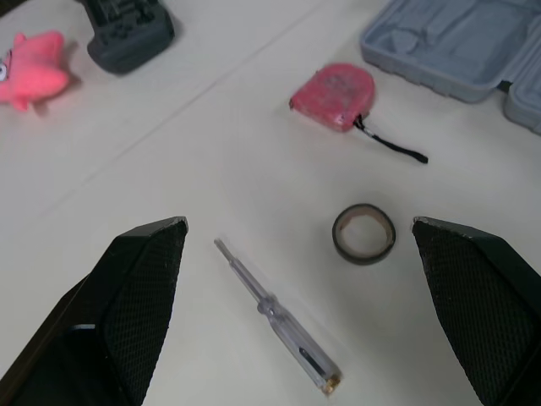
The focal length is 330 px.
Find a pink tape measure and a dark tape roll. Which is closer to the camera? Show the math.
Pink tape measure: at (336, 97), depth: about 27.5 cm
Dark tape roll: at (350, 254), depth: about 23.2 cm
Depths: 23.2 < 27.5
Answer: dark tape roll
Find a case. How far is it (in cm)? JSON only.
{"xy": [461, 48], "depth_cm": 28.0}
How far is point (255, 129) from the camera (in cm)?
30.0
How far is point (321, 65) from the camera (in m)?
0.316
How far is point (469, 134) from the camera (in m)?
0.250
